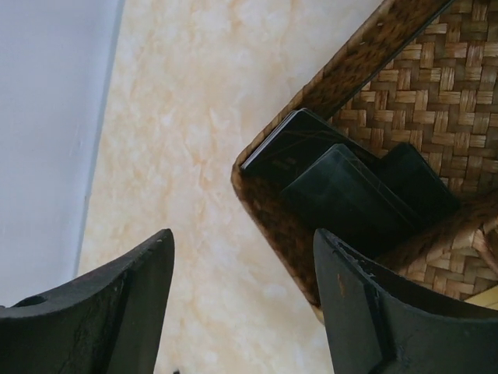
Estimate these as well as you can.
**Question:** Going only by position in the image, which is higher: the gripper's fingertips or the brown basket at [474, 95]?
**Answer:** the brown basket at [474, 95]

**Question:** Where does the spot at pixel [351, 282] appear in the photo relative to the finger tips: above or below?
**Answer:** below

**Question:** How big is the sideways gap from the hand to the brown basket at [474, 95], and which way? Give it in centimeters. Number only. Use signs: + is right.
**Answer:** 14.3

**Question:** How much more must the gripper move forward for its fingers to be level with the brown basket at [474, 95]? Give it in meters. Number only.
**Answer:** 0.098

